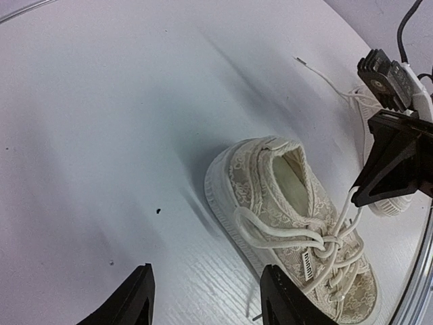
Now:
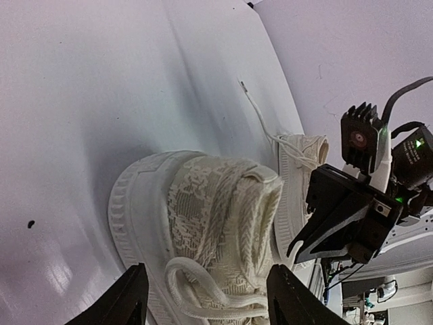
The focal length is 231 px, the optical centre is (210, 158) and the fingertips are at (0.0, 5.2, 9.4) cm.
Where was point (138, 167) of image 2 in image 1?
[215, 161]
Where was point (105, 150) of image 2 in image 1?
[195, 156]
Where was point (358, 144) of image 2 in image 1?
[381, 89]
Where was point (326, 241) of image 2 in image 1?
[383, 183]
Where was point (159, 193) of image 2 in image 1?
[224, 173]
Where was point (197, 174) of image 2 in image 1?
[240, 155]
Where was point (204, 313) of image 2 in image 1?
[268, 245]
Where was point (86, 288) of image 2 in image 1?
[199, 243]
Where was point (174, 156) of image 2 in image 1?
[232, 147]
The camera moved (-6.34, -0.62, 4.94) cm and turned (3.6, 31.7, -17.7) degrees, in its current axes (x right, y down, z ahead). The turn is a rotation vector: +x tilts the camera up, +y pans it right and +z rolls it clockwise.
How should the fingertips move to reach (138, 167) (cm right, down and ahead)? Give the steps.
Same point in image 1: (215, 161)
Lens distortion: small
With the camera's turn undone = (215, 161) rotated by (-3.6, -31.7, 17.7) degrees = (72, 157)
Disparity in x = 72 - 138 = -66 px
Pixels from centre = 72 - 210 = -138 px
Depth = (focal length * move right - pixels from centre * move ahead) / disparity = (231 * (-6.34) - (-138) * 4.94) / (-66) = (-1464.54 - (-681.72)) / (-66) = -782.82 / (-66) = 11.9 cm
Right of the camera = (x - centre x) * depth / focal length = (138 - 210) * 11.9 / 231 = -3.7 cm
Down from the camera = (y - centre y) * depth / focal length = (167 - 158) * 11.9 / 231 = 0.5 cm
From the fingertips = (right, down, depth) - fingertips = (-3.7, 0.5, 11.9) - (0.0, 5.2, 9.4) = (-3.7, -4.7, 2.5) cm
Between the fingers? no
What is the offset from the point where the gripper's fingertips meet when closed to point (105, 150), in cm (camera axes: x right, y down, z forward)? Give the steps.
Same point in image 1: (195, 156)
Lens distortion: too large to triangulate
Depth ~ 13.1 cm
Right of the camera ~ -6.4 cm
Down from the camera ~ -0.5 cm
From the fingertips = (right, down, depth) - fingertips = (-6.4, -0.5, 13.1) - (0.0, 5.2, 9.4) = (-6.4, -5.7, 3.7) cm
Between the fingers? no
